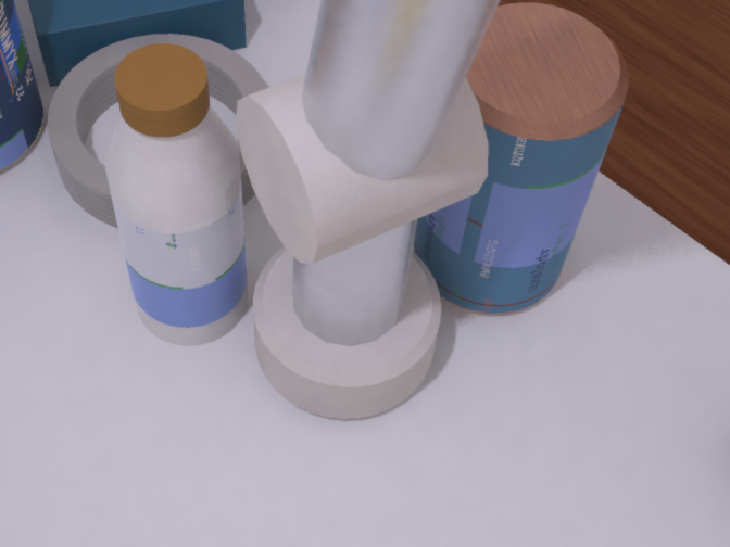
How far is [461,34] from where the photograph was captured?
264mm

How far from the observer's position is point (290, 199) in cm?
33.7

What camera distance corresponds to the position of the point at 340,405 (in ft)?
1.394

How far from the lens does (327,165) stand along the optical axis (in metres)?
0.320

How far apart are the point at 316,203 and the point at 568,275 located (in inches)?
7.65

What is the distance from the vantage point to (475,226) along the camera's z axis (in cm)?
41.9

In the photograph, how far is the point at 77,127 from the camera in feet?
1.611

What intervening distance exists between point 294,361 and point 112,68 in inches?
7.22

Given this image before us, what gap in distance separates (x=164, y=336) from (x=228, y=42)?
169 mm

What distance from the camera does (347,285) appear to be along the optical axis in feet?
1.257

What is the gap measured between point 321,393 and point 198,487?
6.0cm

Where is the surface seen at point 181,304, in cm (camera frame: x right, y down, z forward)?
(-7.2, 1.2, 42.6)

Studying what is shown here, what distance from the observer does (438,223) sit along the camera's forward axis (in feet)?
1.432

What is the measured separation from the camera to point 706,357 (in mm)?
465

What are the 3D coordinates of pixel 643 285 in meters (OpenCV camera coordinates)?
(0.123, 0.006, 0.483)

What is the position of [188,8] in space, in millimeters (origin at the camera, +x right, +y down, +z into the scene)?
(-84, -126, 516)

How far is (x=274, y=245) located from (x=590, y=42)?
6.58 inches

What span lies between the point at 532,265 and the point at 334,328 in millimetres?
87
